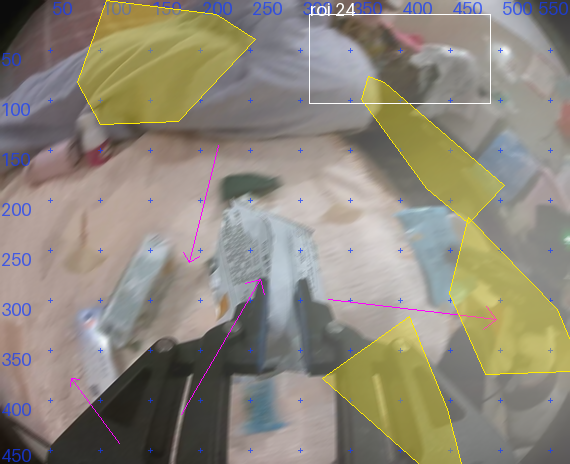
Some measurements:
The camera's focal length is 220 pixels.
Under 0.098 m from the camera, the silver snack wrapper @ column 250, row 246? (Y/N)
N

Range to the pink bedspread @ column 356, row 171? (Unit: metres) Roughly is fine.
0.37

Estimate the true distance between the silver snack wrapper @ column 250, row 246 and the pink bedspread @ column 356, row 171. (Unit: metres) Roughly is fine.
0.30

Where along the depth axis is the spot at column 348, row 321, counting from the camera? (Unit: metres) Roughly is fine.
0.22

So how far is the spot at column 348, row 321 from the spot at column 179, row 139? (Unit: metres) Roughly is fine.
0.39

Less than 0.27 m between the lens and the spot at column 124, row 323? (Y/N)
Y

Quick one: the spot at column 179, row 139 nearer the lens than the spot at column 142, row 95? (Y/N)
N

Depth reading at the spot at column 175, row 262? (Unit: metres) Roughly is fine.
0.23

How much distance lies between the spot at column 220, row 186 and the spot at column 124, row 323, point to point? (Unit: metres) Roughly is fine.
0.23

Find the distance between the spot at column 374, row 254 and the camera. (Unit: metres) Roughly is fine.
0.29

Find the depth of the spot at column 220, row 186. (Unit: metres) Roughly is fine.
0.32

